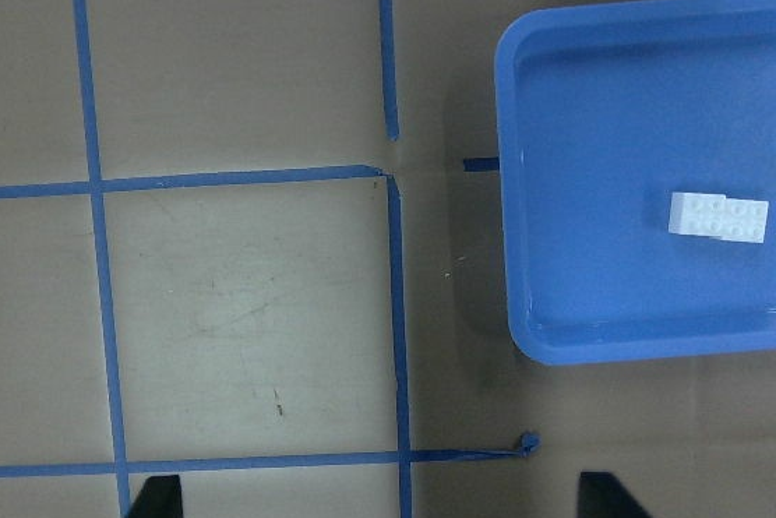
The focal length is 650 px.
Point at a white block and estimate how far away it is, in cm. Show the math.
Position in the image: (715, 217)
Endpoints: (715, 237), (721, 194)
Apparent span = √((721 − 715)² + (237 − 194)²) = 43 px
Actual span ≈ 3.3 cm
Depth = focal length × actual span ÷ apparent span = 650 × 3.3 ÷ 43 = 49.9 cm
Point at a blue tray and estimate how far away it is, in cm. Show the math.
Position in the image: (638, 102)
Endpoints: (633, 3), (653, 356)
Apparent span = √((653 − 633)² + (356 − 3)²) = 354 px
Actual span ≈ 26.5 cm
Depth = focal length × actual span ÷ apparent span = 650 × 26.5 ÷ 354 = 48.7 cm
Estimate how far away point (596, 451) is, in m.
0.538
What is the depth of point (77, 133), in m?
0.520
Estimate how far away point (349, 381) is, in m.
0.537
